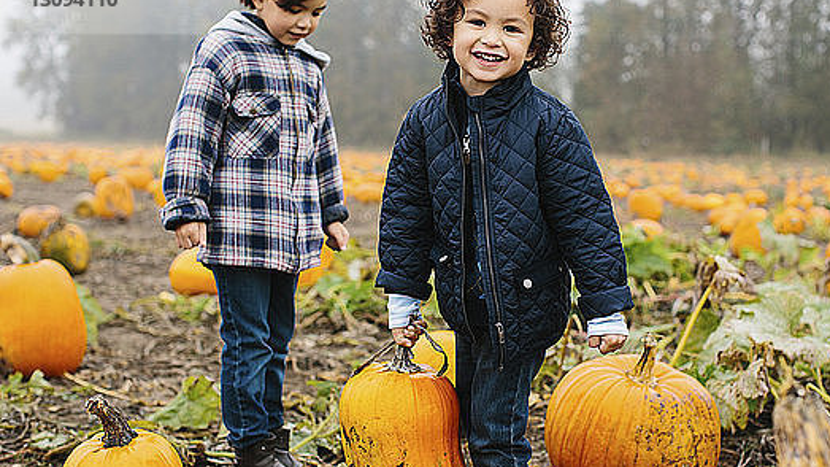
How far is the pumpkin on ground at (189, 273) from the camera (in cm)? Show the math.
Endpoints: (168, 275), (213, 275)
Physical span ≈ 24.8 cm
Apparent span = 213 - 168 = 45 px
Focal length ≈ 850 px
Distance = focal length × physical span / apparent span = 850 × 24.8 / 45 = 468.4 cm
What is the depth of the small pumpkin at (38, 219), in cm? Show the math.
Endpoints: (17, 233), (55, 206)
Physical span ≈ 34.6 cm
Apparent span = √((55 - 17)² + (233 - 206)²) = 47 px
Distance = focal length × physical span / apparent span = 850 × 34.6 / 47 = 625.7 cm
